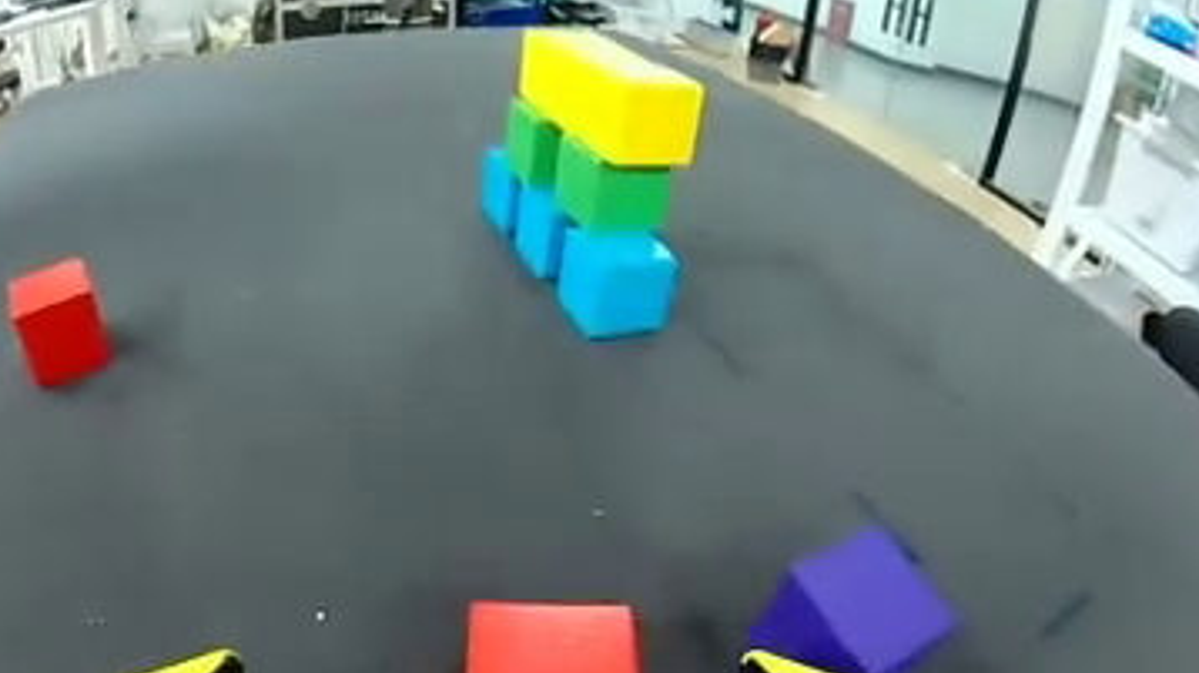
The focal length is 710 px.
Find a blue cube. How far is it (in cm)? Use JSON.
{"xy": [617, 272], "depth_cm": 23.3}
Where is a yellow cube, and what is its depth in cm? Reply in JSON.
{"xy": [624, 105], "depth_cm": 21.1}
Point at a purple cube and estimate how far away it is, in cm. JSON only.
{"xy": [855, 607], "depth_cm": 12.8}
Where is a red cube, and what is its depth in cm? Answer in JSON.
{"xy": [550, 671], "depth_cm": 11.6}
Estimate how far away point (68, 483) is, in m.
0.18
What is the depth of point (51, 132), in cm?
43.1
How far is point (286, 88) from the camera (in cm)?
48.8
